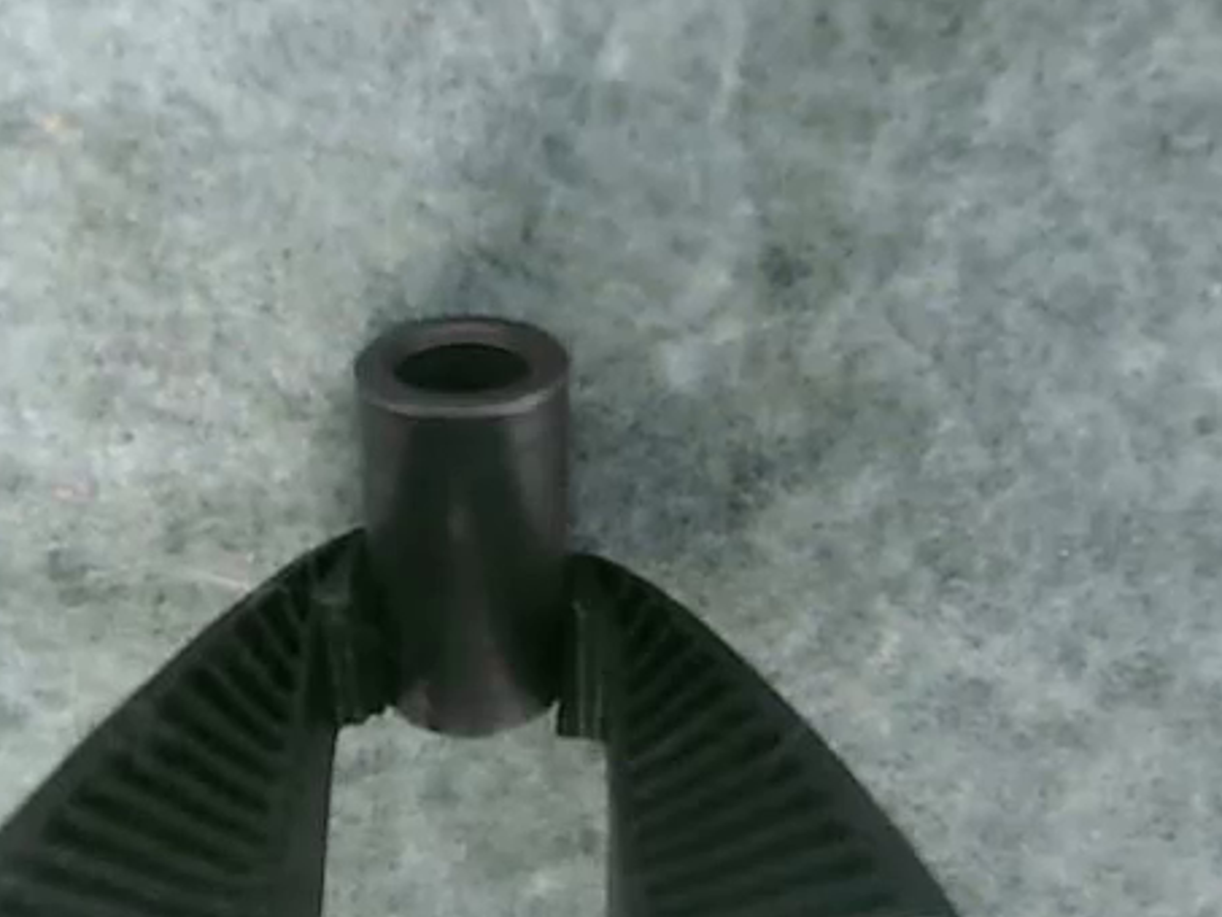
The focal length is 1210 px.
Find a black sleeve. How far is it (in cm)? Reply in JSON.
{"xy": [465, 505], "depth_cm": 10.3}
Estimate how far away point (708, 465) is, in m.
0.122
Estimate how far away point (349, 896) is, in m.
0.134
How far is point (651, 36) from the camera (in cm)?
11.1
